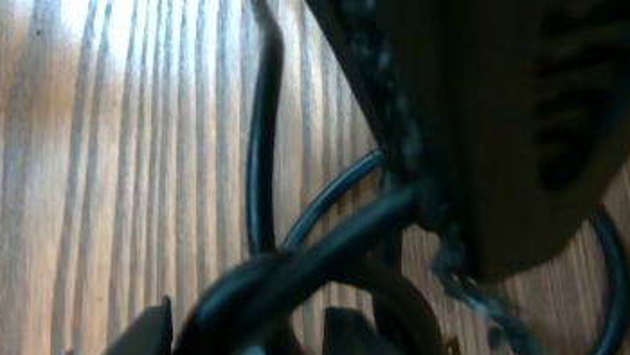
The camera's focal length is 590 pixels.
Work out how far the spot at pixel column 492, row 345 is from the camera's viewpoint.
18.3cm
depth from camera for the spot at pixel column 132, row 274
20.7cm
Depth reading at the spot at pixel column 135, row 300?
20.6cm
What distance is the spot at pixel column 362, row 184 from the camera at?
19.7cm
Checking: how far is the spot at pixel column 69, row 118 from my camera right now?
22.2cm
From this vantage point, how far off is the spot at pixel column 222, row 62?
21.3cm
Report the depth value at the spot at pixel column 256, row 98.
20.8cm
